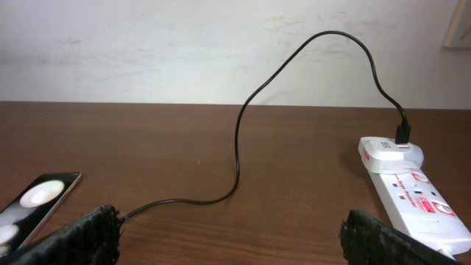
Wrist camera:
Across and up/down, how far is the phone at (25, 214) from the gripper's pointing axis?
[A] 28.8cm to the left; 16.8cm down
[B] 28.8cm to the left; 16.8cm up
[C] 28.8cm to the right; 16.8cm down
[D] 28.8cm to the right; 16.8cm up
A
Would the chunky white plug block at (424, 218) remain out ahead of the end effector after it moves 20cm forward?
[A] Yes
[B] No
B
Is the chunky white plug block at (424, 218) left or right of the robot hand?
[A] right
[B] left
A
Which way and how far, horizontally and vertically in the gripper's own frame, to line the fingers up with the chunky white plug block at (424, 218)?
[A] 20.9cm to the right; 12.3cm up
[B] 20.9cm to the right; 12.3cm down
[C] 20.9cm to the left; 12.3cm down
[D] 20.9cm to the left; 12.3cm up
B
